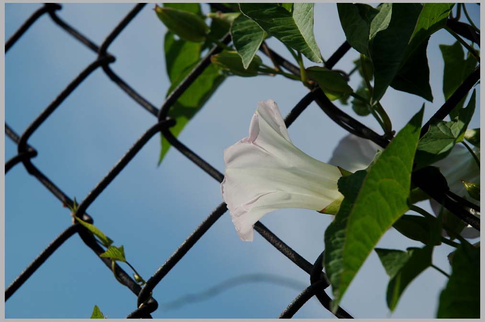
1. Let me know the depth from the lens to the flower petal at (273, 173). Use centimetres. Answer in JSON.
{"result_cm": 30.6}
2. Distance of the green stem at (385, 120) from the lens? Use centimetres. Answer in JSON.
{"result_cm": 33.1}
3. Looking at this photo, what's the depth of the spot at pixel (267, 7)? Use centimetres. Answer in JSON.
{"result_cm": 33.4}
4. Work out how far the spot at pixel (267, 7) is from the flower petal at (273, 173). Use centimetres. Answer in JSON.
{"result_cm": 7.6}
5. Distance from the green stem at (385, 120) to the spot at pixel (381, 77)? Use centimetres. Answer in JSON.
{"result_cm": 3.7}
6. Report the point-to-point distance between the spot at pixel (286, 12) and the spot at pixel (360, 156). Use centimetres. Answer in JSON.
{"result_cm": 7.3}
